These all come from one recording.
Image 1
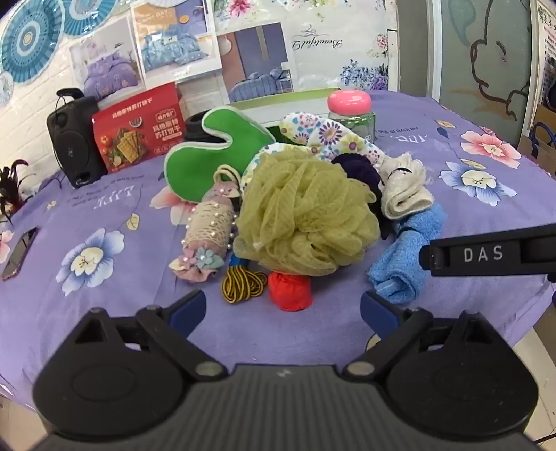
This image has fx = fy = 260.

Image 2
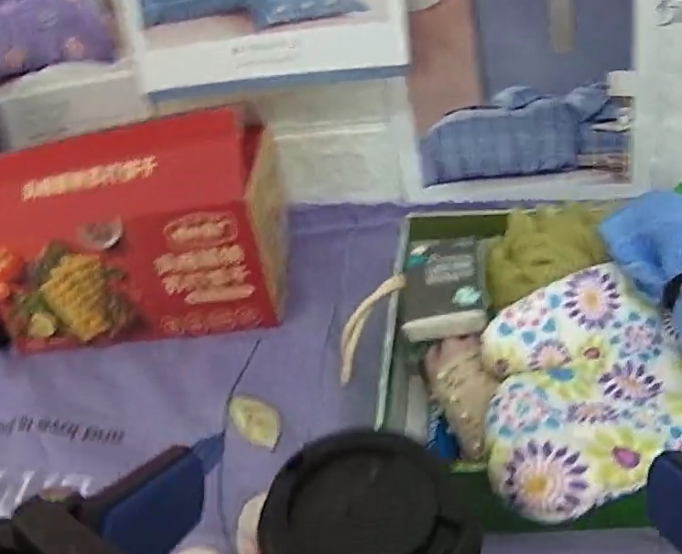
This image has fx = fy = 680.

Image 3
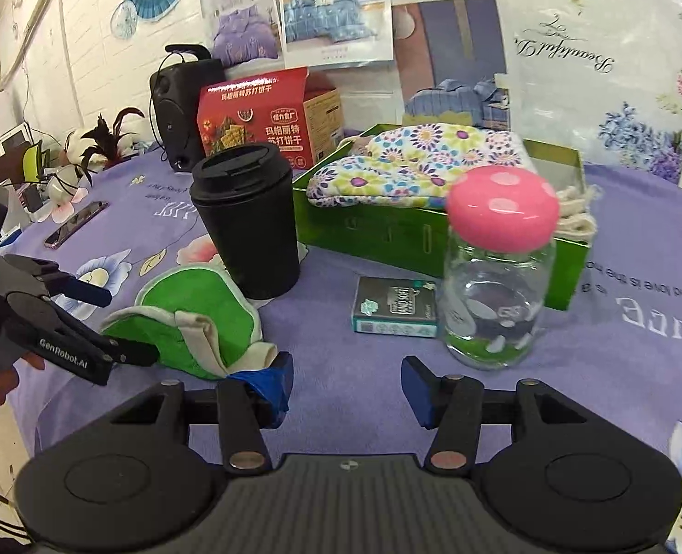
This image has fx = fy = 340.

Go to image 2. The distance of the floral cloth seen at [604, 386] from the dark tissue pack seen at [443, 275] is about 117 millimeters.
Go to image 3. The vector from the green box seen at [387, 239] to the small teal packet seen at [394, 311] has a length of 79 millimeters.
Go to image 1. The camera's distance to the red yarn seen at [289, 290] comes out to 209 millimeters.
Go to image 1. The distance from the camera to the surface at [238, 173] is 323 millimeters.
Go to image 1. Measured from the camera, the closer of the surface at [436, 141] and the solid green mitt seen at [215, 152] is the solid green mitt seen at [215, 152].
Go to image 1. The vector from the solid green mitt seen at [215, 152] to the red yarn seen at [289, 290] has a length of 198 millimeters.
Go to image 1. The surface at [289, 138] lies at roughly 323 millimeters from the camera.
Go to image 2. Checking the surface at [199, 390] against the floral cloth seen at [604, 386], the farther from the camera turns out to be the surface at [199, 390].
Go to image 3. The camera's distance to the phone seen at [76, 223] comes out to 521 millimeters.
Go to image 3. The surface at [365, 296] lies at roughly 259 millimeters from the camera.
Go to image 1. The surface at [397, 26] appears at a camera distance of 538 millimeters.
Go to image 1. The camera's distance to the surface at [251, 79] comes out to 595 millimeters.
